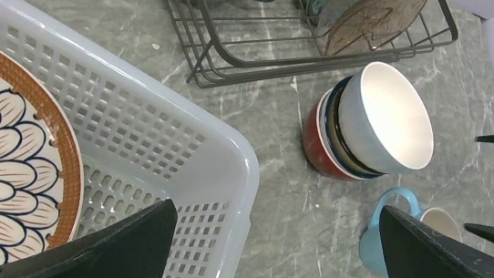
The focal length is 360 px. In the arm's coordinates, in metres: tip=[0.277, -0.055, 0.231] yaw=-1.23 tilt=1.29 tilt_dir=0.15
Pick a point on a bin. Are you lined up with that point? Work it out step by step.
Bin: pixel (205, 177)
Where the gripper would land, going straight down: (150, 257)
Error right in the image ≈ 0.021 m
Error up in the image ≈ 0.063 m
Image right, in the arm's axes = (cos(yaw), sin(yaw)) = (cos(-1.23), sin(-1.23)) = (0.334, -0.942)
Image up, in the arm's axes = (-sin(yaw), cos(yaw)) = (0.942, 0.334)
Move = error right · image right + error up · image up = 0.021 · (0.334, -0.942) + 0.063 · (0.942, 0.334) = (0.066, 0.001) m
Goal = tip + move = (0.277, -0.055) + (0.066, 0.001) = (0.343, -0.054) m
Length of the move = √(0.066² + 0.001²) = 0.066 m
Lined up (within 0.02 m)? 0.066 ≥ 0.02, so no
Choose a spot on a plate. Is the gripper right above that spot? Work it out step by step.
Plate: pixel (32, 177)
Where the gripper would land, going straight down: (150, 257)
Error right in the image ≈ -0.098 m
Error up in the image ≈ 0.039 m
Image right, in the arm's axes = (cos(yaw), sin(yaw)) = (cos(-1.23), sin(-1.23)) = (0.334, -0.942)
Image up, in the arm's axes = (-sin(yaw), cos(yaw)) = (0.942, 0.334)
Move = error right · image right + error up · image up = -0.098 · (0.334, -0.942) + 0.039 · (0.942, 0.334) = (0.004, 0.105) m
Goal = tip + move = (0.277, -0.055) + (0.004, 0.105) = (0.281, 0.050) m
Length of the move = √(0.004² + 0.105²) = 0.105 m
Lined up (within 0.02 m)? 0.105 ≥ 0.02, so no
